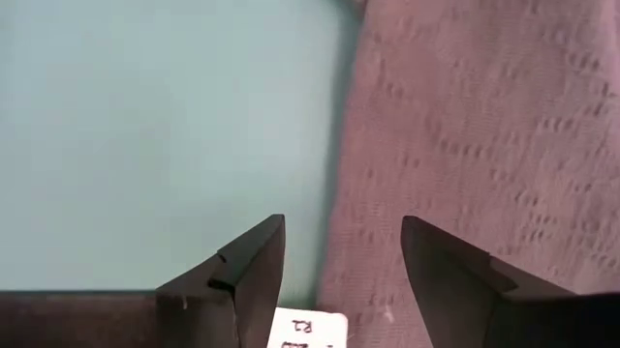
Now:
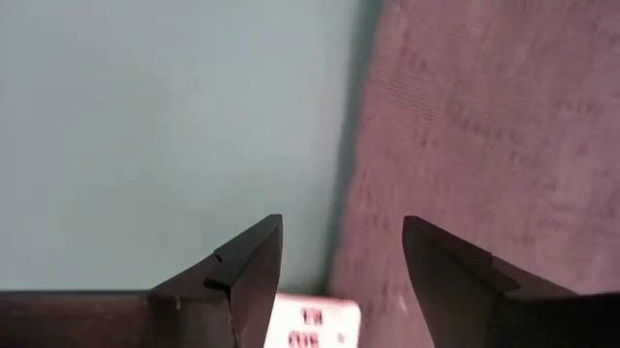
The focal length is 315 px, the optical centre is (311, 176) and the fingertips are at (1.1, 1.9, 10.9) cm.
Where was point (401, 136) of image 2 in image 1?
[382, 157]
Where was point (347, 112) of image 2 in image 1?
[331, 134]
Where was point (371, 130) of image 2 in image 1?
[352, 151]
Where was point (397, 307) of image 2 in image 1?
[384, 319]
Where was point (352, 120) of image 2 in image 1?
[335, 140]
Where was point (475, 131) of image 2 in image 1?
[452, 151]
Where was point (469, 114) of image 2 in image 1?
[446, 135]
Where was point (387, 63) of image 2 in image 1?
[365, 91]
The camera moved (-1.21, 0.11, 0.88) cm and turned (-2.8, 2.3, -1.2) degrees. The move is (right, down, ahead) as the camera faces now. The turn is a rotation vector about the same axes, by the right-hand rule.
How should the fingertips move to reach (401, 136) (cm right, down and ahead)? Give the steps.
Match in image 1: (382, 157)
Lens distortion: small
Without the rotation = (382, 157) rotated by (2.8, -2.3, 1.2) degrees = (370, 143)
Shift in x = 370 − 401 = -31 px
Pixels from centre = 370 − 311 = 59 px
Depth = (focal length × move right − pixels from centre × move ahead) / shift = (315 × (-1.21) − 59 × 0.88) / (-31) = (-381.15 − 51.92) / (-31) = -433.07 / (-31) = 14.0 cm
Right of the camera = (x − centre x) × depth / focal length = (401 − 311) × 14.0 / 315 = 4.0 cm
Down from the camera = (y − centre y) × depth / focal length = (136 − 176) × 14.0 / 315 = -1.8 cm
Offset = (right, down, depth) − fingertips = (4.0, -1.8, 14.0) − (1.1, 1.9, 10.9) = (2.9, -3.7, 3.1) cm
Between the fingers? no
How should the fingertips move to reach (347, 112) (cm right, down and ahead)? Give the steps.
Match in image 1: (331, 134)
Lens distortion: small
Without the rotation = (331, 134) rotated by (2.8, -2.3, 1.2) degrees = (319, 119)
Shift in x = 319 − 347 = -28 px
Pixels from centre = 319 − 311 = 8 px
Depth = (focal length × move right − pixels from centre × move ahead) / shift = (315 × (-1.21) − 8 × 0.88) / (-28) = (-381.15 − 7.04) / (-28) = -388.19 / (-28) = 13.9 cm
Right of the camera = (x − centre x) × depth / focal length = (347 − 311) × 13.9 / 315 = 1.6 cm
Down from the camera = (y − centre y) × depth / focal length = (112 − 176) × 13.9 / 315 = -2.8 cm
Offset = (right, down, depth) − fingertips = (1.6, -2.8, 13.9) − (1.1, 1.9, 10.9) = (0.5, -4.7, 3.0) cm
Between the fingers? no
